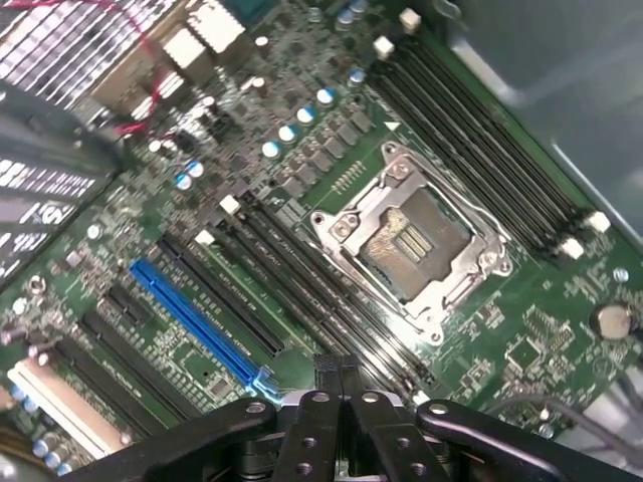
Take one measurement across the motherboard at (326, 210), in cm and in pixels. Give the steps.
Physical span: about 30.0 cm
Edges: (44, 246), (568, 180)
Apparent span = sqrt((568 - 44)^2 + (246 - 180)^2) = 528 px
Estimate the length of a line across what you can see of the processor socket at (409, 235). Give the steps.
Physical span: about 8.3 cm
Edges: (363, 190), (468, 293)
Apparent span = sqrt((468 - 363)^2 + (293 - 190)^2) = 147 px
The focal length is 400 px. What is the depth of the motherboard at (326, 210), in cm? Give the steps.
Depth = focal length * physical span / apparent span = 400 * 30.0 / 528 = 22.7 cm
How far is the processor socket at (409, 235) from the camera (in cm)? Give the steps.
Depth = focal length * physical span / apparent span = 400 * 8.3 / 147 = 22.6 cm
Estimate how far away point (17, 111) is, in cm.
15.7
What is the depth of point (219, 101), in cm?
21.9
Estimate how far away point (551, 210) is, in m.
0.223
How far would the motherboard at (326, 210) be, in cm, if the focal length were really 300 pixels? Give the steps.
Depth = focal length * physical span / apparent span = 300 * 30.0 / 528 = 17.0 cm
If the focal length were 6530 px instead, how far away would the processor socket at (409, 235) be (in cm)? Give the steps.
Depth = focal length * physical span / apparent span = 6530 * 8.3 / 147 = 368.7 cm
